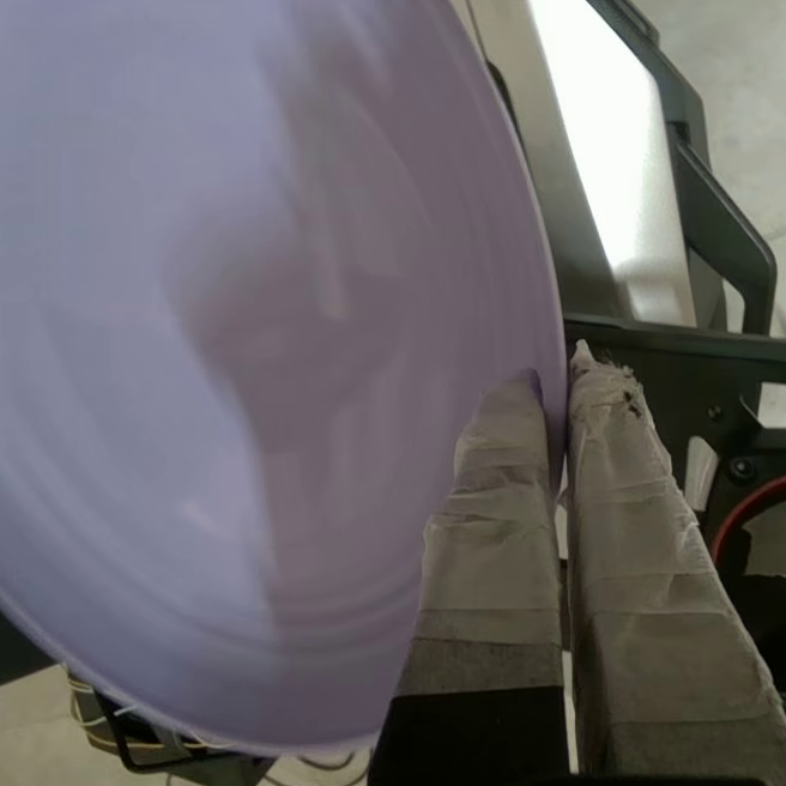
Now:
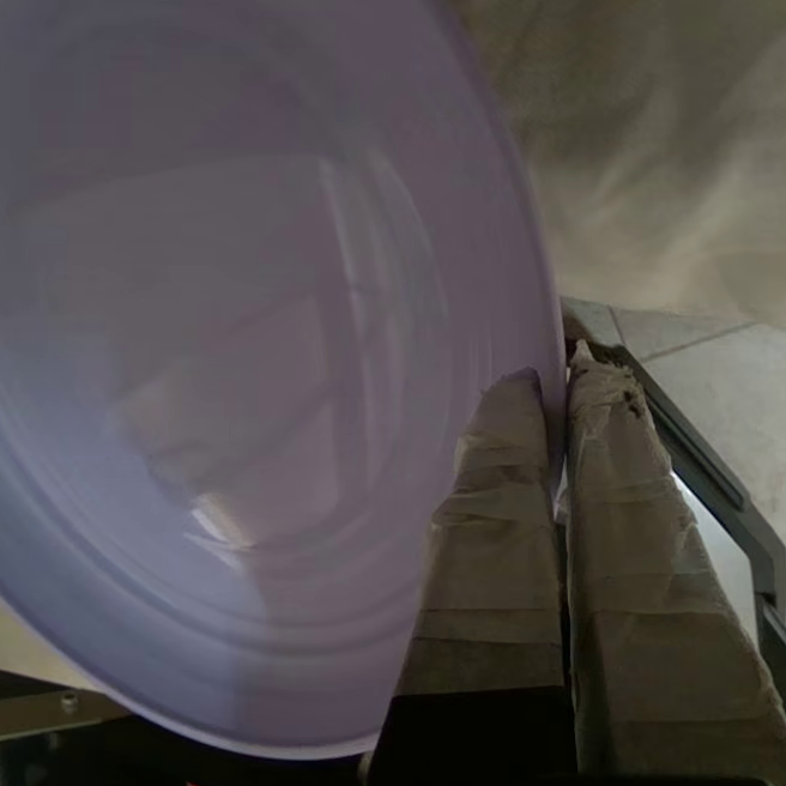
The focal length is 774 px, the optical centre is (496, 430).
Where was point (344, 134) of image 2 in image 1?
out of view
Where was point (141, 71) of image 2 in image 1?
out of view
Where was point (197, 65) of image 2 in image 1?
out of view
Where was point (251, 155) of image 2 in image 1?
out of view
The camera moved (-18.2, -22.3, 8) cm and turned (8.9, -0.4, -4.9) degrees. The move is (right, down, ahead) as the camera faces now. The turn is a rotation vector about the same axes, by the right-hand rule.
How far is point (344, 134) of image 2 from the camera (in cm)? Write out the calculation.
Same point in image 1: out of view, so can't triangulate
Estimated depth ≈ 16.1 cm
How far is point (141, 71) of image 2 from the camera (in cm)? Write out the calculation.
Same point in image 1: out of view, so can't triangulate
Estimated depth ≈ 17.3 cm
